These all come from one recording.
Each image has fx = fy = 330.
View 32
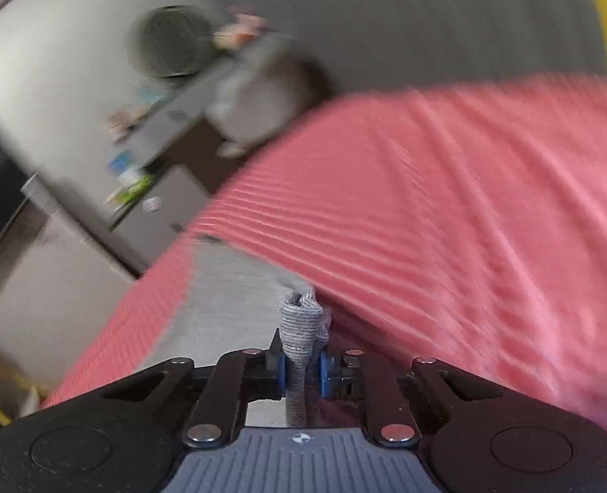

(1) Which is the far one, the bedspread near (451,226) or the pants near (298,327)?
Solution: the bedspread
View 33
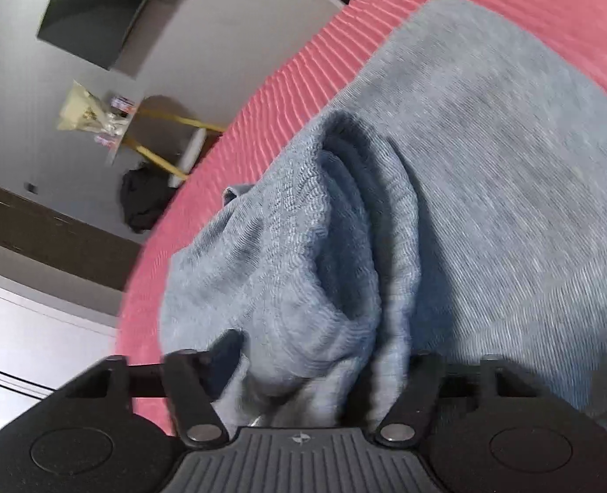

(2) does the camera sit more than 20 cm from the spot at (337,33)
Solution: yes
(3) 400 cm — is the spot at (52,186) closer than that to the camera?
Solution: yes
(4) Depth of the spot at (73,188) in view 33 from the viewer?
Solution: 216.8 cm
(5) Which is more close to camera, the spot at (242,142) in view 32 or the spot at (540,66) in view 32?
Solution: the spot at (540,66) in view 32
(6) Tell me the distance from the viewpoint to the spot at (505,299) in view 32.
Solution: 19.1 cm
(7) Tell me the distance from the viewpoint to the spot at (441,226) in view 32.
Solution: 27.0 cm
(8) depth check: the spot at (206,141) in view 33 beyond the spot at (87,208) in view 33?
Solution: no
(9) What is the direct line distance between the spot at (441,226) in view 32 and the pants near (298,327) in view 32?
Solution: 20.8 cm
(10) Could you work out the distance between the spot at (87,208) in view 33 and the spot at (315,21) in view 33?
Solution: 228.4 cm
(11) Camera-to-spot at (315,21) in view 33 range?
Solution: 142.2 cm
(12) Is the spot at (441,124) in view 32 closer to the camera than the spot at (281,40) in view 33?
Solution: yes
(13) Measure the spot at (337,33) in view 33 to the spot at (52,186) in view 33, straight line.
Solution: 274.0 cm
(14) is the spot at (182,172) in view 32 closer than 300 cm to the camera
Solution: yes
